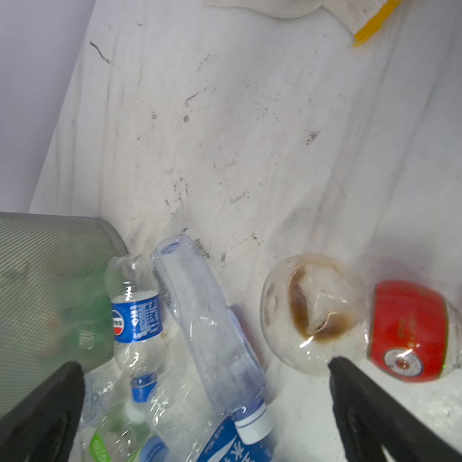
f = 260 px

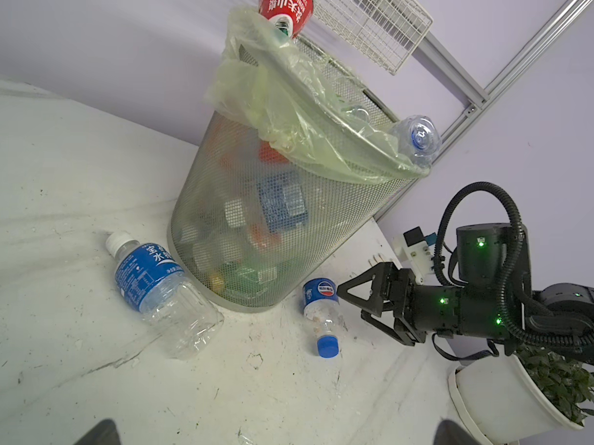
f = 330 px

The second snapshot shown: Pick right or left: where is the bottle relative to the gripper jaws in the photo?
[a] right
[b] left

b

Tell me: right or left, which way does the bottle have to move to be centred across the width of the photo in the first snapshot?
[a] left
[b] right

a

